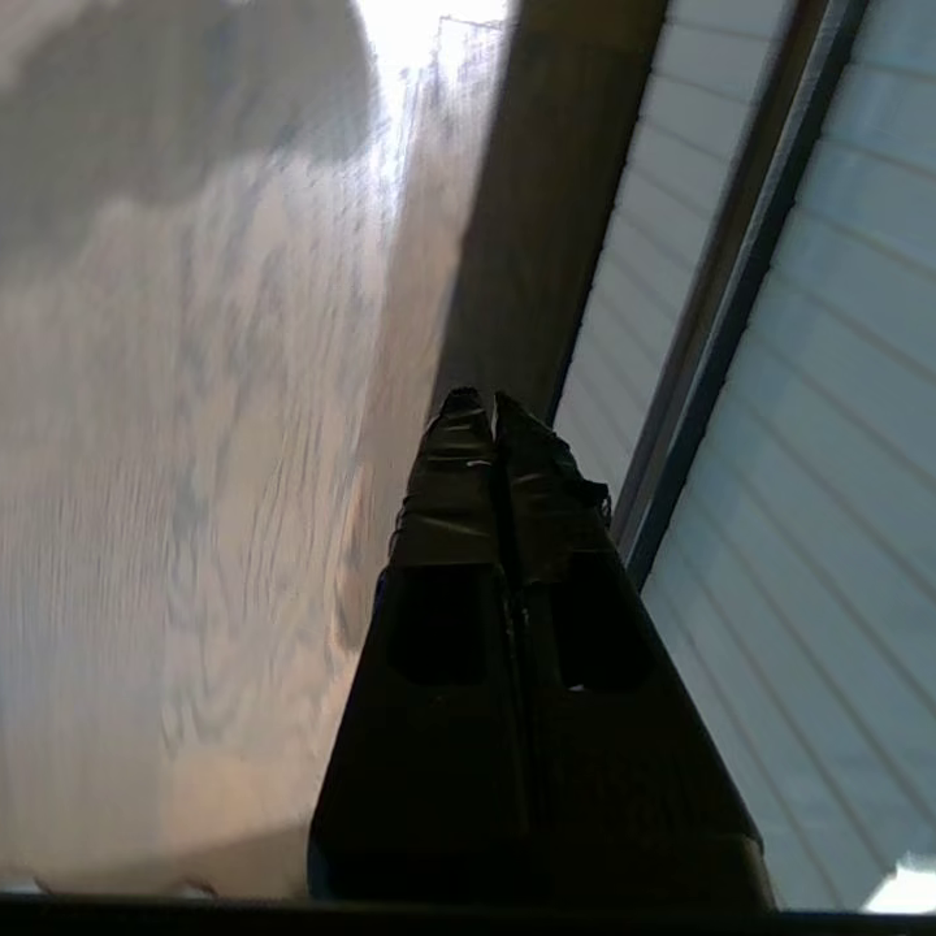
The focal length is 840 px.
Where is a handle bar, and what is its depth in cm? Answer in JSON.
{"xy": [731, 300], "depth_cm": 27.8}
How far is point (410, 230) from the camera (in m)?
0.52
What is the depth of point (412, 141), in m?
0.49
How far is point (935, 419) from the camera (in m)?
0.20
